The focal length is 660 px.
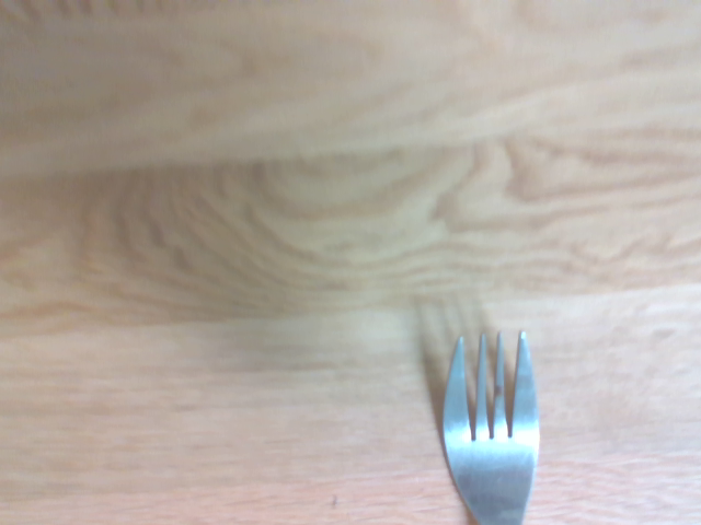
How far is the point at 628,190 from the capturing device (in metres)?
0.204

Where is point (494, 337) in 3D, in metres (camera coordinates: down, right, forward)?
(0.022, 0.044, 0.203)

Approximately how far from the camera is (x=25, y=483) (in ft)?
0.662

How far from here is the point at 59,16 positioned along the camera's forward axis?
0.677 ft

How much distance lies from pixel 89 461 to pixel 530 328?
0.140 m

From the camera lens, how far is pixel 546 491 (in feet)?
0.662

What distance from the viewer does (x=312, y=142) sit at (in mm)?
205

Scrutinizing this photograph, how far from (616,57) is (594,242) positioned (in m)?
0.057

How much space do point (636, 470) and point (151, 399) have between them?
0.148 meters

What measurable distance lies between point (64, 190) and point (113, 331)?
0.046 meters

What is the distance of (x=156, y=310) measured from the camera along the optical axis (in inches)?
8.00

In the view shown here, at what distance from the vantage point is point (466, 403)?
0.654ft

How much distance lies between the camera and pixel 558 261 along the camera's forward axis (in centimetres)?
20.4

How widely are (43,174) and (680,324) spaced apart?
0.653ft

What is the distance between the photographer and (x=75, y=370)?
203 millimetres

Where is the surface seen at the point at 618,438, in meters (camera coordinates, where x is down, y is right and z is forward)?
(0.053, 0.081, 0.202)

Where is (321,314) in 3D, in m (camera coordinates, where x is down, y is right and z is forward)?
(0.015, -0.009, 0.203)

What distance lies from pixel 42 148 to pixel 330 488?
0.446 ft
